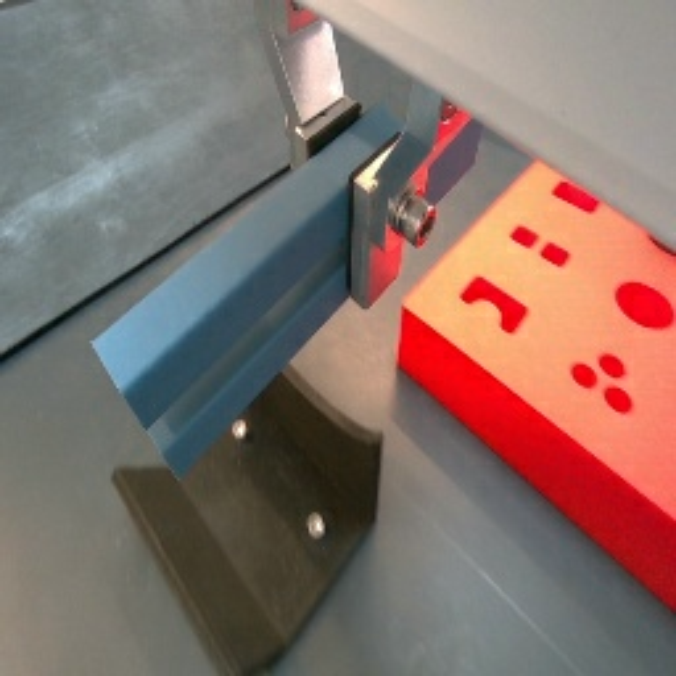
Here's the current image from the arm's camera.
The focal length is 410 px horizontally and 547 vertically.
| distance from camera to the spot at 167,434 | 5 inches |
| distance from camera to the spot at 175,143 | 17 inches |
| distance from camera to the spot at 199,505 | 10 inches |
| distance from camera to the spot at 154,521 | 9 inches |
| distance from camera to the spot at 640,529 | 9 inches |
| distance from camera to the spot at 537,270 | 12 inches |
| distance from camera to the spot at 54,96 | 15 inches |
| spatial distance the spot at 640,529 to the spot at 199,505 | 10 inches |
